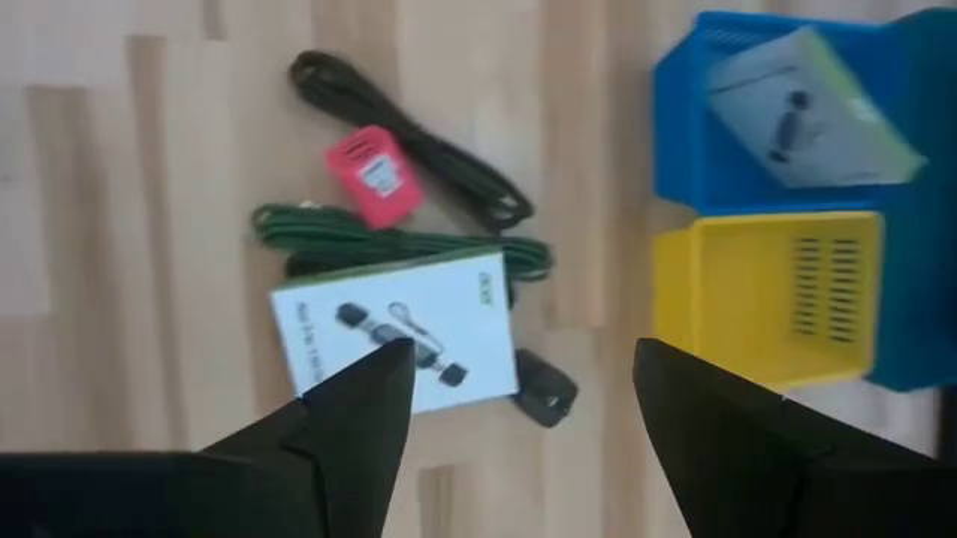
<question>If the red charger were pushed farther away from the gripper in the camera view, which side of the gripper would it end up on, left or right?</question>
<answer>left</answer>
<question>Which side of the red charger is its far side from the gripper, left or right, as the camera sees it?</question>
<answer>left</answer>
